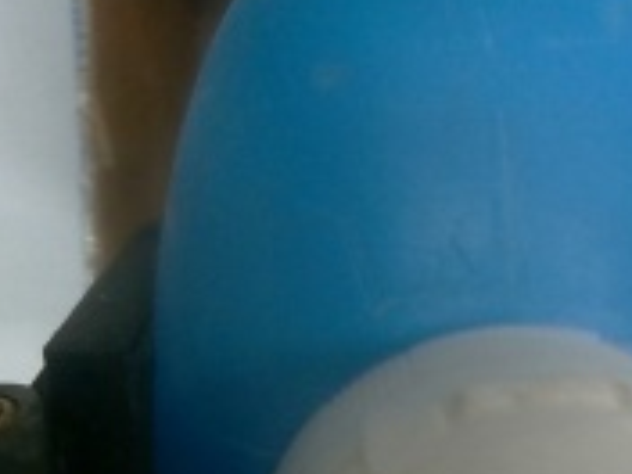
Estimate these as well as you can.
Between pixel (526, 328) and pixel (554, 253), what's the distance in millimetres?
7

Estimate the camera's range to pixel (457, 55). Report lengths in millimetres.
72

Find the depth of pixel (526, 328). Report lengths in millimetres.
66

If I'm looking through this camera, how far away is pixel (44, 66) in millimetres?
387

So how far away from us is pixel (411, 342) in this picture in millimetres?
67

